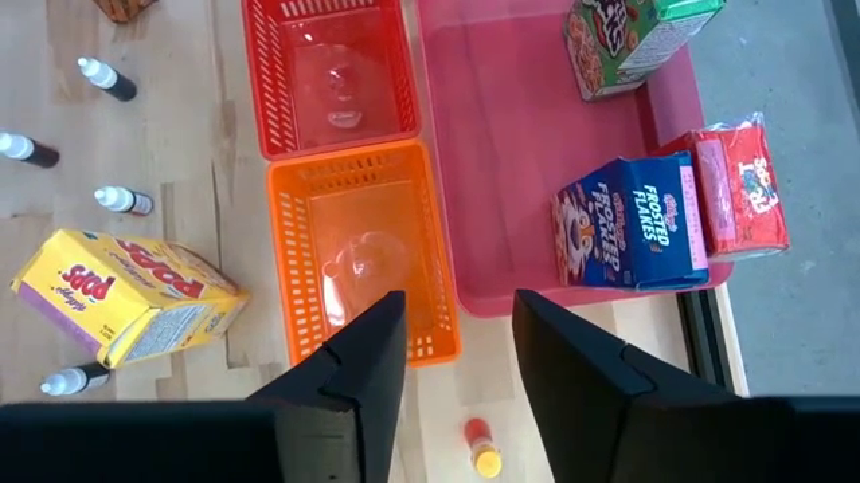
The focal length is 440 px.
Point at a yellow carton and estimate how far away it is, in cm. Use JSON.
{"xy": [128, 295], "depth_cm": 22.5}
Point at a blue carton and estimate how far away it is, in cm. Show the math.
Pixel: (632, 222)
Endpoints: (621, 158), (636, 289)
Span in the image = √((636 − 621)² + (289 − 158)²) = 132 px
Real span ≈ 6.9 cm
Depth = focal length × real span ÷ span in the image = 440 × 6.9 ÷ 132 = 23.0 cm
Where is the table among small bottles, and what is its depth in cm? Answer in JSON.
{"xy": [132, 150], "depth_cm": 35.9}
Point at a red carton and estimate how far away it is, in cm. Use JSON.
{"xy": [739, 189], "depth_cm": 22.6}
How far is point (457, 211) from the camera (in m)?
0.35
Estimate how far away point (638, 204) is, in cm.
22.5
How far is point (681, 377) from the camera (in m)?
0.07
